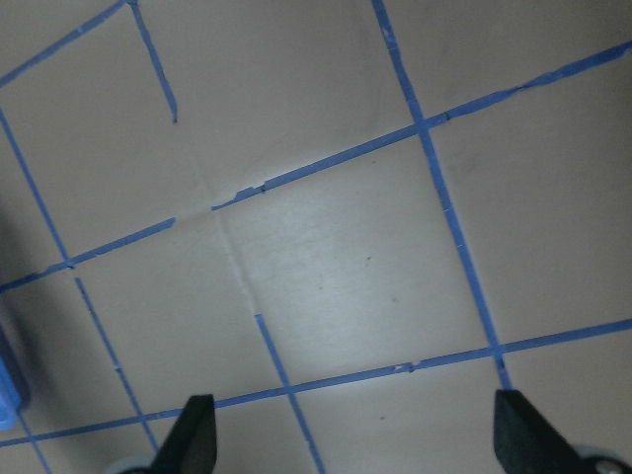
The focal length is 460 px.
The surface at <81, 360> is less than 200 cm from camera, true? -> Yes
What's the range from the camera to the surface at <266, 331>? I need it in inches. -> Roughly 21.5 in.
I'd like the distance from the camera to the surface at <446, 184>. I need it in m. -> Around 0.445 m.
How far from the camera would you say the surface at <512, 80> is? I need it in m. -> The surface at <512, 80> sits about 0.407 m away.
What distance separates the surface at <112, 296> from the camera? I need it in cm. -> The depth is 60.4 cm.
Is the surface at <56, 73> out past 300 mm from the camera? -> Yes
